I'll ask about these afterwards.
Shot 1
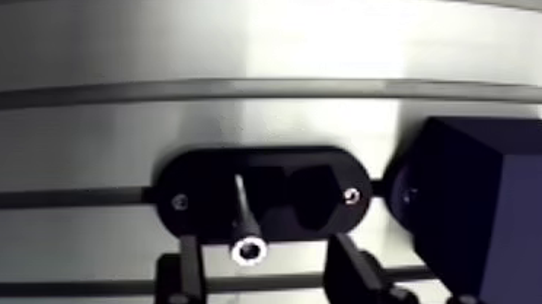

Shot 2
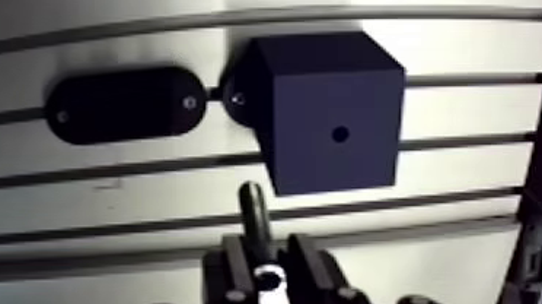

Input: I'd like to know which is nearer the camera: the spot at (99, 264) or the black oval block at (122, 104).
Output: the black oval block at (122, 104)
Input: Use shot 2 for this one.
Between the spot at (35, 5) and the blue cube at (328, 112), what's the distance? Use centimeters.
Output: ~18.6 cm
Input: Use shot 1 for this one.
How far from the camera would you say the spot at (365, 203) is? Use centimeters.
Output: ~27.2 cm
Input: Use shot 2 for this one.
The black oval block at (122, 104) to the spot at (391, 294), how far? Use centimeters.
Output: ~27.8 cm
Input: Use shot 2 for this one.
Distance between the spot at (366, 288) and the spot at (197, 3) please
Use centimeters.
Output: ~26.8 cm
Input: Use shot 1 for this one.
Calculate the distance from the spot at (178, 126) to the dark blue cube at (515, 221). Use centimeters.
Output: ~15.6 cm
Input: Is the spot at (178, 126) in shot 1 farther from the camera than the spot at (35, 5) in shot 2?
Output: no
